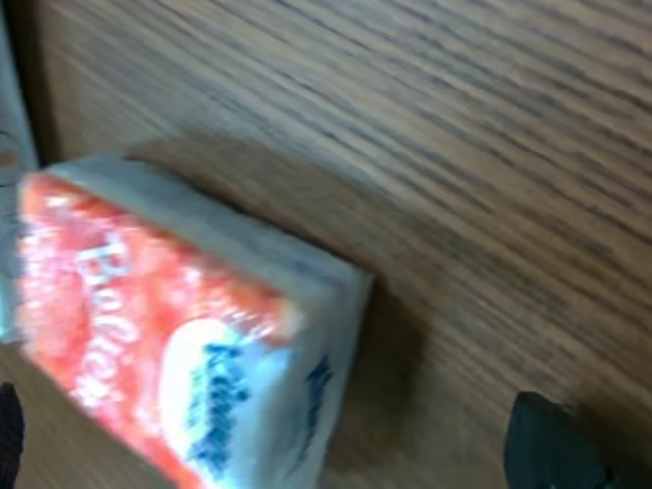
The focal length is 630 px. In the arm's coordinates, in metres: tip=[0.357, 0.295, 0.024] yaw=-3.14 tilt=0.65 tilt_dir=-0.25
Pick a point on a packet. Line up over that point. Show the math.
Packet: at (187, 310)
Where the gripper would land: (302, 387)
Offset right in the image ≈ -0.021 m
Offset up in the image ≈ 0.010 m
Image right, in the arm's axes = (cos(yaw), sin(yaw)) = (cos(-3.14), sin(-3.14)) = (-1.000, -0.002)
Image up, in the arm's axes = (-sin(yaw), cos(yaw)) = (0.002, -1.000)
Move = offset right × image right + offset up × image up = -0.021 × (-1.000, -0.002) + 0.010 × (0.002, -1.000) = (0.021, -0.010) m
Target = tip + move = (0.357, 0.295) + (0.021, -0.010) = (0.378, 0.285) m
Length of the move = √(0.021² + (-0.010)²) = 0.023 m
Lined up already (within 0.02 m)? 0.023 ≥ 0.02, so no
